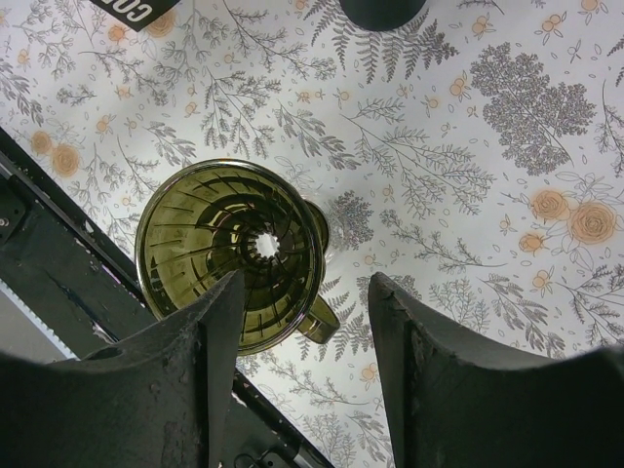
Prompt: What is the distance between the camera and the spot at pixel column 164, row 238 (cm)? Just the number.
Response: 22.1

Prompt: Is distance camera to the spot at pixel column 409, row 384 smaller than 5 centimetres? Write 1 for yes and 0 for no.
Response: 0

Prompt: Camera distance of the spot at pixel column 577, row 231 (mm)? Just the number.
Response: 357

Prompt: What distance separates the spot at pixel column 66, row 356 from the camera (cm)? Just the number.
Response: 47.6

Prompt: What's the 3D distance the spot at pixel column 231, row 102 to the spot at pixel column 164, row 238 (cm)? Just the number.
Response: 24.3

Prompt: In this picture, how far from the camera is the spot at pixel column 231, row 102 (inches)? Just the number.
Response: 16.3

